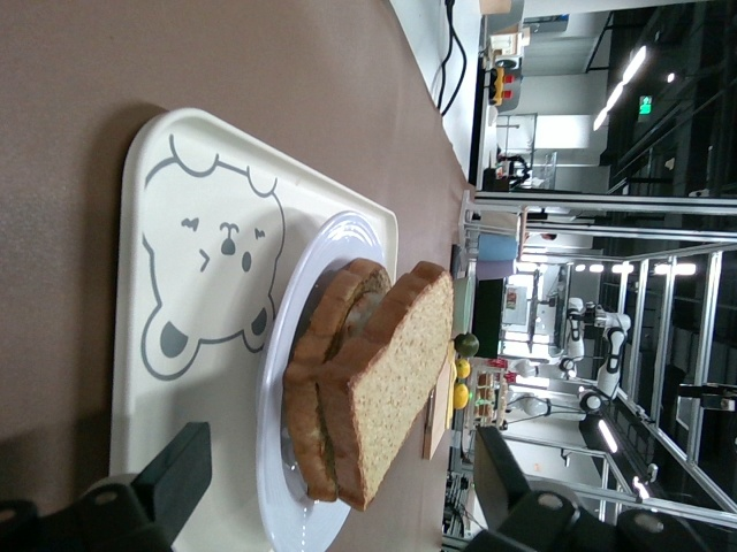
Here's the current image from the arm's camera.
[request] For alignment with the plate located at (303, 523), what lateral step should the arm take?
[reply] Close to 3.0 centimetres to the left.
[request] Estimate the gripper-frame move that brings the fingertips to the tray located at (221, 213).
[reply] 6.2 centimetres to the left, 9.0 centimetres up and 5.7 centimetres forward in the gripper frame.
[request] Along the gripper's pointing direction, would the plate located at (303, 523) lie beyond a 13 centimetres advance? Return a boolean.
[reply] False
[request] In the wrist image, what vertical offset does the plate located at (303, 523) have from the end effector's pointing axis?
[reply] The plate located at (303, 523) is 8.7 centimetres down.
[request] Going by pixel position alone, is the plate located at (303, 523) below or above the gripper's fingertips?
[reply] In the image, the plate located at (303, 523) is below the gripper's fingertips.
